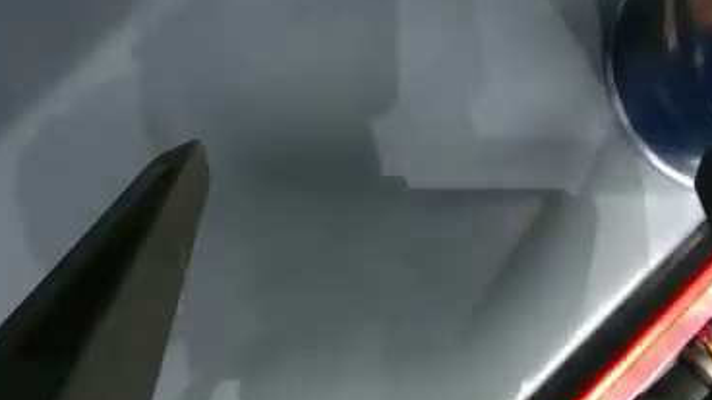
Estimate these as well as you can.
* **the spot at pixel (233, 68) farther than the spot at pixel (637, 26) by:** 2 cm.
* **direct distance the spot at pixel (637, 26)–the spot at pixel (329, 215):** 9 cm.
* **3D dist the spot at pixel (376, 114) to the spot at pixel (465, 118):** 2 cm.
